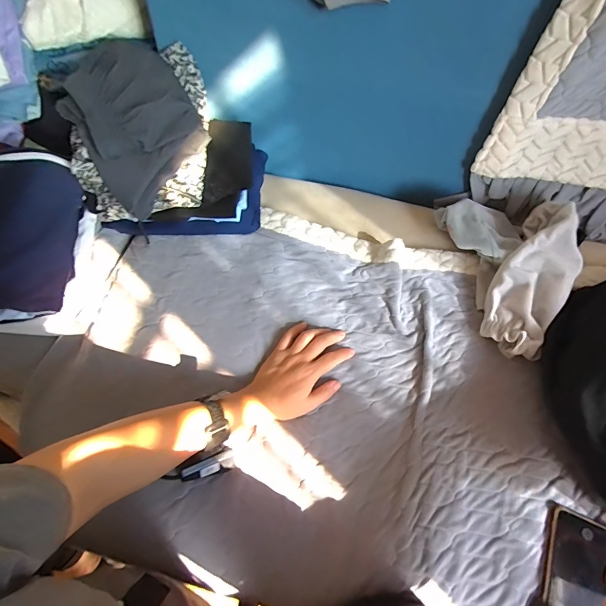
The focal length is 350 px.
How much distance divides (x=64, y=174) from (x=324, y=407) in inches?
20.90

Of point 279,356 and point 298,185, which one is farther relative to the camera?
point 298,185

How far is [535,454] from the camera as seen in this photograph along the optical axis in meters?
0.47

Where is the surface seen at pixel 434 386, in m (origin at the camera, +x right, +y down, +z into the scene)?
(0.194, 0.124, 0.517)

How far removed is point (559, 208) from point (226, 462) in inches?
24.99

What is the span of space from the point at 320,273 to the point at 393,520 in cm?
36.6

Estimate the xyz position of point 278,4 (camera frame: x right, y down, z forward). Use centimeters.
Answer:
(-3.3, -41.3, 48.2)

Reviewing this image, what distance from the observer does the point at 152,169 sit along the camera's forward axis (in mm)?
504

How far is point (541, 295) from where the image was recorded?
1.752ft

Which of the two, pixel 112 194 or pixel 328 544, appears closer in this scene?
pixel 328 544

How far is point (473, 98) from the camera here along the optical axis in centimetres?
56.9

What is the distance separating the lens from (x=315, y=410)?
0.50 meters

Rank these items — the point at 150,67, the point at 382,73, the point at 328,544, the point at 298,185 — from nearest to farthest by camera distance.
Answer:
the point at 328,544 → the point at 150,67 → the point at 382,73 → the point at 298,185

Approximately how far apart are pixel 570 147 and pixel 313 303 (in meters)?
0.45

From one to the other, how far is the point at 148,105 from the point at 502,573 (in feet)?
2.50

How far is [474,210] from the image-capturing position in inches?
22.50

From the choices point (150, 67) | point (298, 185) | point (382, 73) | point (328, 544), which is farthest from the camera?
point (298, 185)

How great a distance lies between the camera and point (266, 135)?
638 millimetres

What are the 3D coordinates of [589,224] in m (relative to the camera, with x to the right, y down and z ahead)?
(0.512, -0.140, 0.623)

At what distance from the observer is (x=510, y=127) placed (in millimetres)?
511

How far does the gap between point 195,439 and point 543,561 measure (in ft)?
1.47

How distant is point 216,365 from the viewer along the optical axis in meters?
0.53
